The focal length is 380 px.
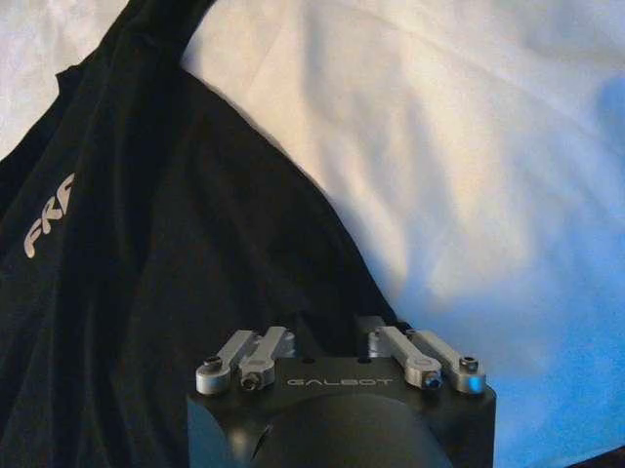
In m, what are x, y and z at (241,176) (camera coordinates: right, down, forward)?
(-0.052, -0.047, 0.300)

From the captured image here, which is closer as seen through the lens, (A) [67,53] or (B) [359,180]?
(B) [359,180]

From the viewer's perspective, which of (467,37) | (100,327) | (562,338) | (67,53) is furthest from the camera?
(67,53)

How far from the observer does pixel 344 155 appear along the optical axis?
0.261 m

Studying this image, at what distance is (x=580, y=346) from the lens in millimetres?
194

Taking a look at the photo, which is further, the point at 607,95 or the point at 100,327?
the point at 100,327

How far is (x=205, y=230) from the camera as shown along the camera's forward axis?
298mm

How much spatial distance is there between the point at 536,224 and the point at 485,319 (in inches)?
2.30

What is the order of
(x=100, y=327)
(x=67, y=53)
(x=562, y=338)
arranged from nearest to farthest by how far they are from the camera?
1. (x=562, y=338)
2. (x=100, y=327)
3. (x=67, y=53)

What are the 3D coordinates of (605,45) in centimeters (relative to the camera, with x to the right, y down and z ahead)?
(16.1, -10.4, 20.5)

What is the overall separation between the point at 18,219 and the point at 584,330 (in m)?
0.573

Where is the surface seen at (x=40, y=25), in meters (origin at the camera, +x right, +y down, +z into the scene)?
(-0.477, -0.377, 0.676)

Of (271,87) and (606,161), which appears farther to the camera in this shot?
(271,87)

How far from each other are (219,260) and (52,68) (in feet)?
1.731

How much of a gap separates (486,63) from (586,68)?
0.169ft

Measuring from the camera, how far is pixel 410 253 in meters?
0.232

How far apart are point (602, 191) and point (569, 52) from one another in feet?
0.268

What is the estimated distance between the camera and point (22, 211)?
468 mm

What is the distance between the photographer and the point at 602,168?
199 mm

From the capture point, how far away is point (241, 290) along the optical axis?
26.6 centimetres

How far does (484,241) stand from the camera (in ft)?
0.707

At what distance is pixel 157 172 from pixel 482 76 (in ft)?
0.895

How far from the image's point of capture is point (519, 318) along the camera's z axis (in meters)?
0.204
